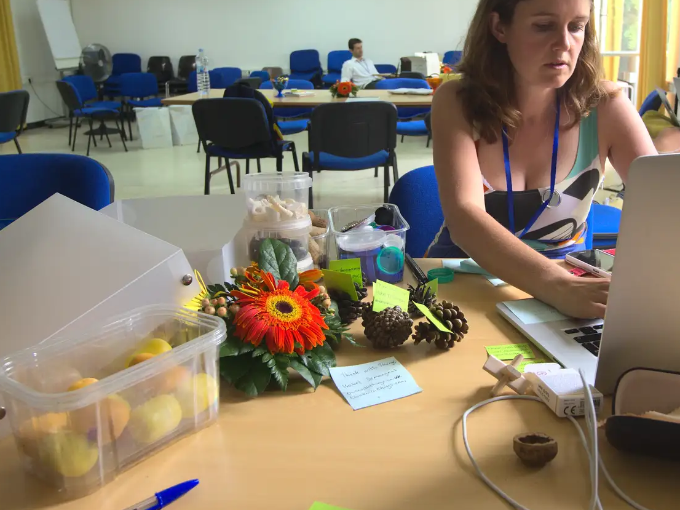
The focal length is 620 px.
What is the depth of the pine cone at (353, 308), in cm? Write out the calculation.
Opposite edges: (336, 304), (370, 304)
Real span ≈ 5.6 cm
Span in the image = 370 - 336 = 34 px
Distance from the camera = focal length * real span / span in the image = 620 * 5.6 / 34 = 102.1 cm
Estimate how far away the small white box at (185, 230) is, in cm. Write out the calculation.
Opposite edges: (100, 211), (246, 205)
Real span ≈ 25.4 cm
Span in the image = sqrt((246 - 100)^2 + (211 - 205)^2) = 146 px
Distance from the camera = focal length * real span / span in the image = 620 * 25.4 / 146 = 107.9 cm
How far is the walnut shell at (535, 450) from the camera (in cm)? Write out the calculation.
Opposite edges: (513, 449), (557, 449)
Real span ≈ 4.8 cm
Span in the image = 557 - 513 = 44 px
Distance from the camera = focal length * real span / span in the image = 620 * 4.8 / 44 = 67.6 cm
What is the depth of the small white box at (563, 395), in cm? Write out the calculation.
Opposite edges: (524, 374), (600, 409)
Real span ≈ 10.3 cm
Span in the image = sqrt((600 - 524)^2 + (409 - 374)^2) = 84 px
Distance from the camera = focal length * real span / span in the image = 620 * 10.3 / 84 = 76.0 cm
